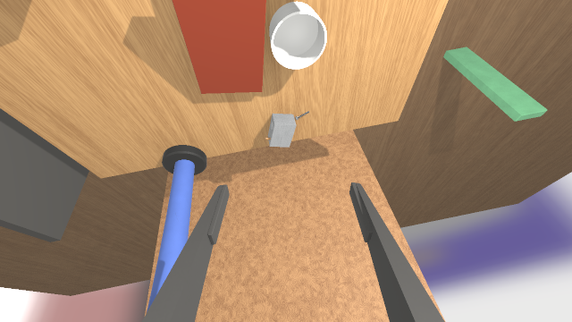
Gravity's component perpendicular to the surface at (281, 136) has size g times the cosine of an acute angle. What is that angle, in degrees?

About 0°

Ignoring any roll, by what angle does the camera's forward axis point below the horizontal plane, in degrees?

About 36°

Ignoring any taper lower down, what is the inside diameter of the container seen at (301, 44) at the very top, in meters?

About 0.071 meters

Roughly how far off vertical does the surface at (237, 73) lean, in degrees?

About 77°

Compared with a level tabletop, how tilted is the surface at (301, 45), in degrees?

About 0°

